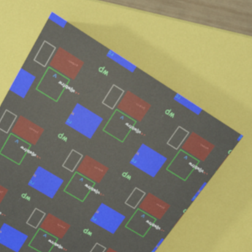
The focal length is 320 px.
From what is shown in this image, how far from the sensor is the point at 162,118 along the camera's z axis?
23.0 cm

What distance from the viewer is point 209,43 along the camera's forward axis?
24.4 cm

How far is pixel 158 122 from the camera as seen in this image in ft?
0.754

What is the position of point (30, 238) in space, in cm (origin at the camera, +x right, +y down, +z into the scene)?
(-7.5, 8.8, 24.1)

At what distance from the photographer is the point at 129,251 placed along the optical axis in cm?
24.9

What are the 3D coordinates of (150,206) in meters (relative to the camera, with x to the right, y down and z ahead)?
(0.018, 0.061, 0.242)

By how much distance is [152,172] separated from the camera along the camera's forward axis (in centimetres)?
23.7

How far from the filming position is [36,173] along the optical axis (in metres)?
0.231

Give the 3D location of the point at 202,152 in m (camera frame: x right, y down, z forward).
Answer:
(0.055, 0.020, 0.237)

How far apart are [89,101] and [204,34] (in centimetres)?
9.8

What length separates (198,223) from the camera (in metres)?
0.273

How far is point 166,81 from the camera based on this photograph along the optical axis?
247 mm

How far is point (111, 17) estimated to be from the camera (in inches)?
9.26
